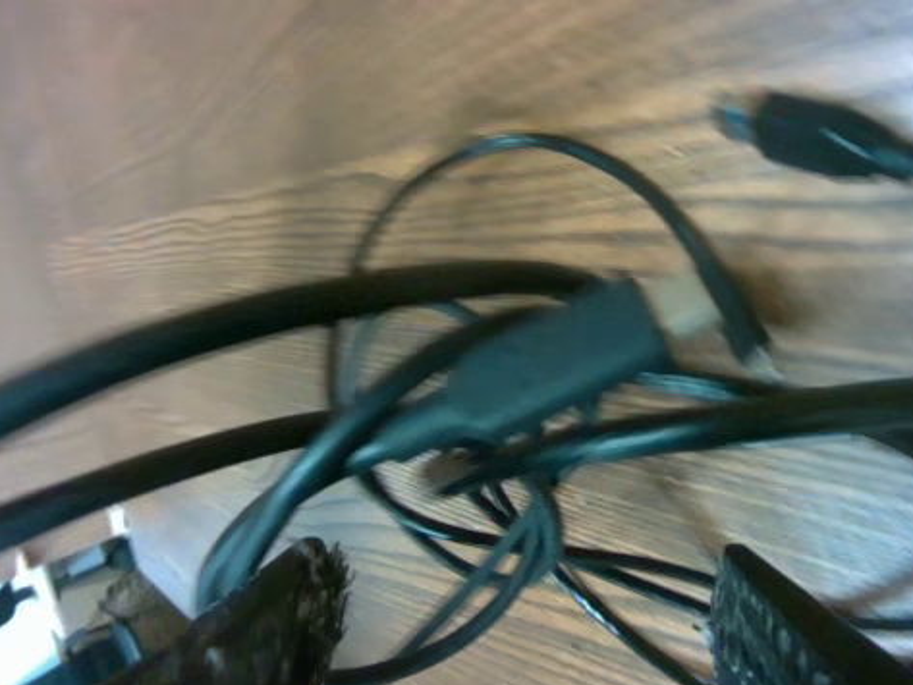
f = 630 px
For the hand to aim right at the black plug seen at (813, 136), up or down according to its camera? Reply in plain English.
Judging by the wrist camera, the tool tip reaches alignment with the black plug seen at (813, 136) by moving up.
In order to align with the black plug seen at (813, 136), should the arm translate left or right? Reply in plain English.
The black plug seen at (813, 136) lies to the gripper's right.
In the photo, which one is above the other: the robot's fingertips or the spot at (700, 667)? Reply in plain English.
The robot's fingertips appear above the spot at (700, 667) in the photo.
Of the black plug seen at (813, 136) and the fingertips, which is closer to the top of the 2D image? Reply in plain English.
The black plug seen at (813, 136) is nearer the top of the 2D image than the fingertips.
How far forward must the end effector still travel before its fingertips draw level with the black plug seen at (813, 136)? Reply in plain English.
Depth-wise, along the approach, the black plug seen at (813, 136) lies in front of the fingers by 8.1 cm.
